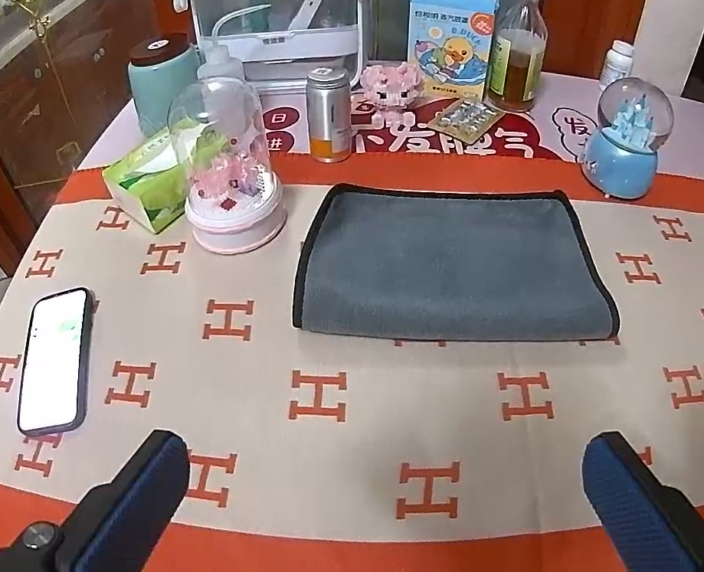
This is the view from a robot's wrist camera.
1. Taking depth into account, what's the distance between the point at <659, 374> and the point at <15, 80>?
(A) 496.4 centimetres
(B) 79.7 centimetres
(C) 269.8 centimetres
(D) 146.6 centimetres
(D)
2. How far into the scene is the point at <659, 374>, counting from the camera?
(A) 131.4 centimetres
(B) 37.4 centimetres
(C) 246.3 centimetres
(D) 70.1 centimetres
(B)
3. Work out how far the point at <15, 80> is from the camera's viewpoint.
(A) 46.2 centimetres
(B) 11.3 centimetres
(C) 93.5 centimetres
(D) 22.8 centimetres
(C)
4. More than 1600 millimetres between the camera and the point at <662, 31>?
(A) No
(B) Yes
(A)
